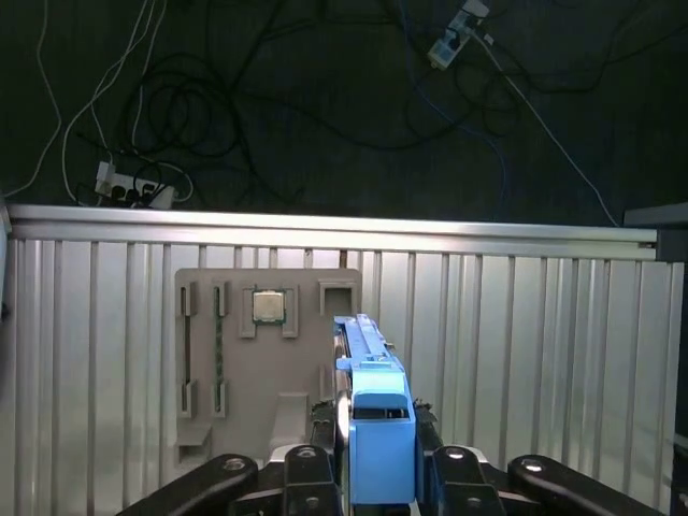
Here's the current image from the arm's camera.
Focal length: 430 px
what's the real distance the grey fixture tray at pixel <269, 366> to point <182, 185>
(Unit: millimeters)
954 mm
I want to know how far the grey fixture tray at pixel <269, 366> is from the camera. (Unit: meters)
0.477 m
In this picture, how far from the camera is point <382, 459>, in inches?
5.1 in
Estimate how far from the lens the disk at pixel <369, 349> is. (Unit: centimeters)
17.3 cm
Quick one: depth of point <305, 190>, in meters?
1.277 m
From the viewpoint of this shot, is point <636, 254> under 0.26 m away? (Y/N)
N
